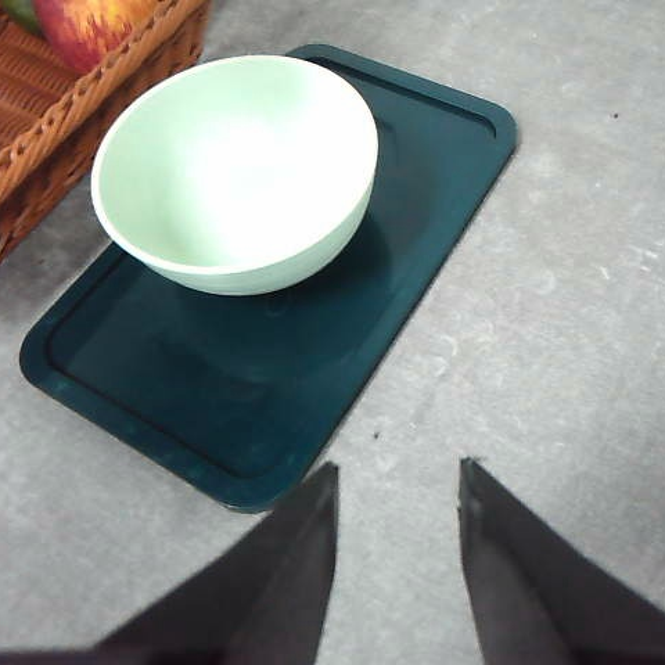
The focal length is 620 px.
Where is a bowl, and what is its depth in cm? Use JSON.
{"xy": [233, 179], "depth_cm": 34.4}
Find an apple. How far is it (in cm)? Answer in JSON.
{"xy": [82, 28], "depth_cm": 35.0}
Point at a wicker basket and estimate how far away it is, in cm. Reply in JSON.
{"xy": [27, 90], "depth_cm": 40.0}
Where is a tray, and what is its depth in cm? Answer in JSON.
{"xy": [233, 391], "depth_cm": 30.1}
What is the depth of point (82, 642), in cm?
25.7
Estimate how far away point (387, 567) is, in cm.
26.4
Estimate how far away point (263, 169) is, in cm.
34.7
